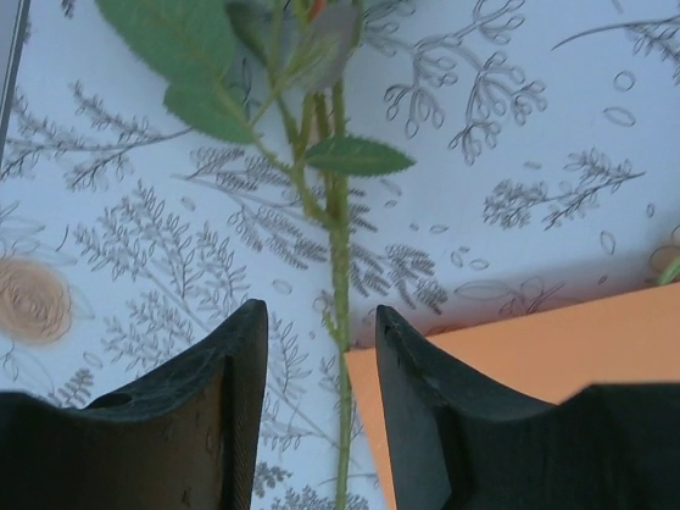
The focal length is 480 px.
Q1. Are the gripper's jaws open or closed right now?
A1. The gripper is open, with a clear gap between its two fingers.

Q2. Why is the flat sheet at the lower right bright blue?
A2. It isn't blue; the flat sheet at the lower right is orange.

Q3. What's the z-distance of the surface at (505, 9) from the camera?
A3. Roughly 152 mm

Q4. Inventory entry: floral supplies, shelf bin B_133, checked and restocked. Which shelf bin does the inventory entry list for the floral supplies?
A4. Bin B_133

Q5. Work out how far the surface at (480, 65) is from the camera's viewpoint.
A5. Roughly 158 mm

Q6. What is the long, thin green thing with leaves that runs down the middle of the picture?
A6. It's a plant stem, which looks like that of a rose.

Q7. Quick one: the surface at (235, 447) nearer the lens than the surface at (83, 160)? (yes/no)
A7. Yes

